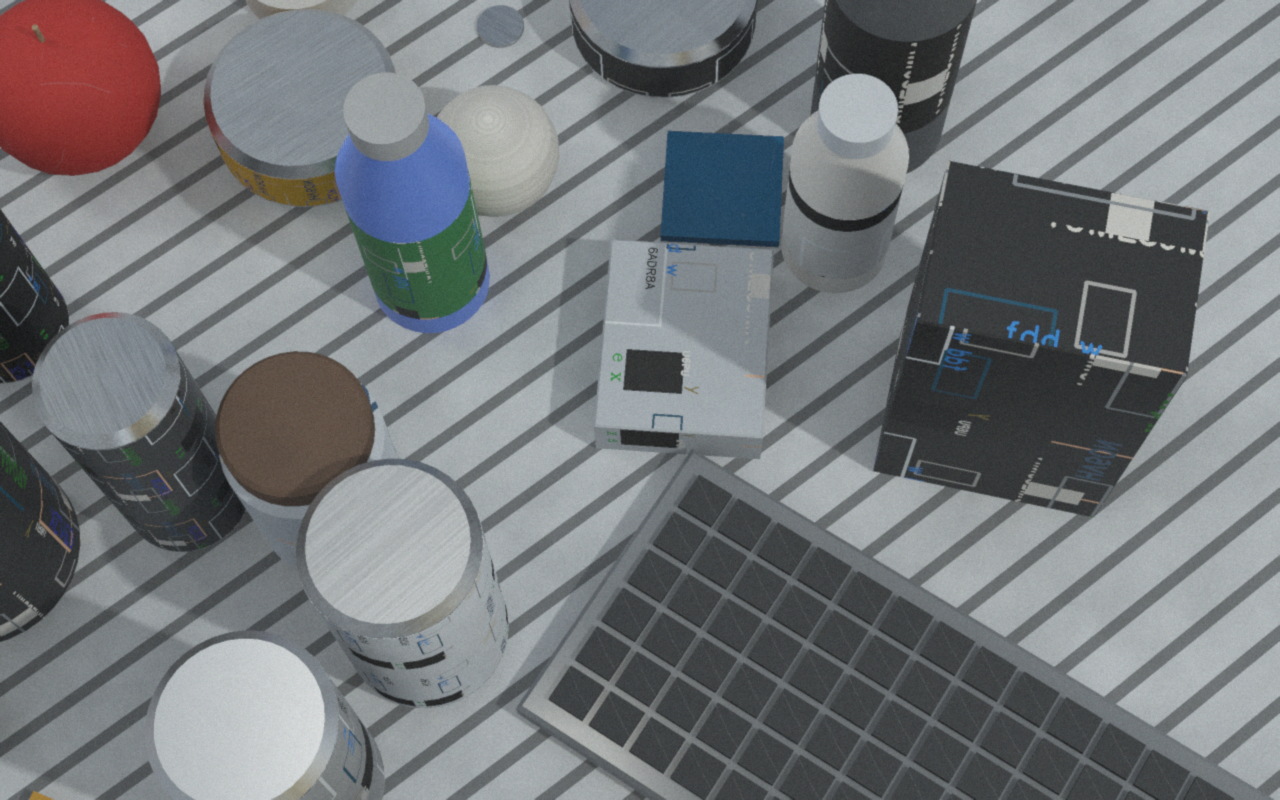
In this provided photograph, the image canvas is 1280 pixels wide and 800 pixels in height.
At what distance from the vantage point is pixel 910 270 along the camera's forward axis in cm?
84.9

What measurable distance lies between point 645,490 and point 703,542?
0.04 meters

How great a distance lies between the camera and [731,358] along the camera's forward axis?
2.641 ft

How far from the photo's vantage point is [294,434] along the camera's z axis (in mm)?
713

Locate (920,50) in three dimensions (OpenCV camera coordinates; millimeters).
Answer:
(111, -138, 765)

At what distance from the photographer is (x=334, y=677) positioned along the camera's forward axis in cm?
78.7

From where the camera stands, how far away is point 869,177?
2.488 ft

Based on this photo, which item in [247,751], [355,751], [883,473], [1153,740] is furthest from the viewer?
[883,473]

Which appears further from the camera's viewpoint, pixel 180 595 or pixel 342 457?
pixel 180 595

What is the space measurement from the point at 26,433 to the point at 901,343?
0.37m

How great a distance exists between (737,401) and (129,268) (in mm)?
277

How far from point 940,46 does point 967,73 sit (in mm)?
121

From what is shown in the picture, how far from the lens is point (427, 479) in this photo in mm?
688

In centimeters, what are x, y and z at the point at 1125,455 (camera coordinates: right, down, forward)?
(18.4, 2.1, 73.6)

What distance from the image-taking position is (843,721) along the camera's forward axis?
763 mm

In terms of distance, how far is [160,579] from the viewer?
0.80 metres

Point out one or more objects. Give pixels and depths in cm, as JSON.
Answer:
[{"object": "jar", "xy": [294, 438], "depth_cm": 71.2}]

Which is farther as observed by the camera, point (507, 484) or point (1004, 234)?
point (507, 484)
